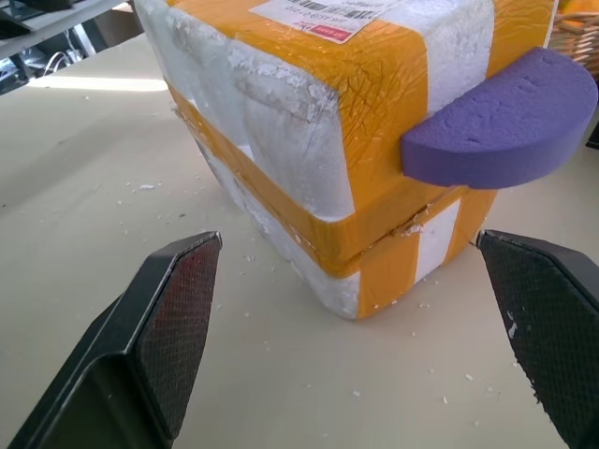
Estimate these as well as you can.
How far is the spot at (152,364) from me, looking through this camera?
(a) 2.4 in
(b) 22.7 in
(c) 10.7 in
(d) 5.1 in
a
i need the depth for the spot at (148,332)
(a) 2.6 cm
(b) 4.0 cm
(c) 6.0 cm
c
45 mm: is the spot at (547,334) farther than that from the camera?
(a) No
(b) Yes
b
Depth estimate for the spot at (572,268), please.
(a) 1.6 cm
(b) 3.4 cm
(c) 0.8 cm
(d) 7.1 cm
d
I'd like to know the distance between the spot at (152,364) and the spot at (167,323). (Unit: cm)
0.8 cm.
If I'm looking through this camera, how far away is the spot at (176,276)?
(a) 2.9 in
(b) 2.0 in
a
